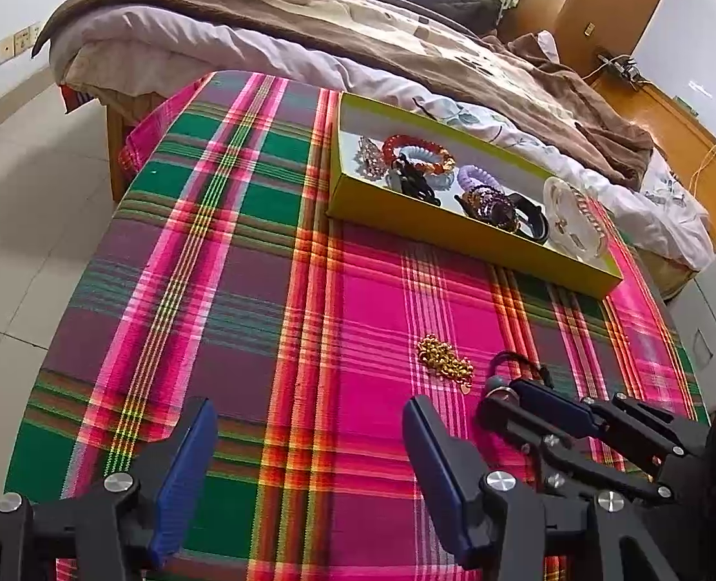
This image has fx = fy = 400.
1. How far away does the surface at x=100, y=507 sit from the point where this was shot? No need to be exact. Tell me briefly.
Roughly 6 cm from the viewpoint.
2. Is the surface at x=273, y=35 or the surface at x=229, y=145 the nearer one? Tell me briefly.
The surface at x=229, y=145, it seems.
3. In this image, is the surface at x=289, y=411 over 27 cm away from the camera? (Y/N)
N
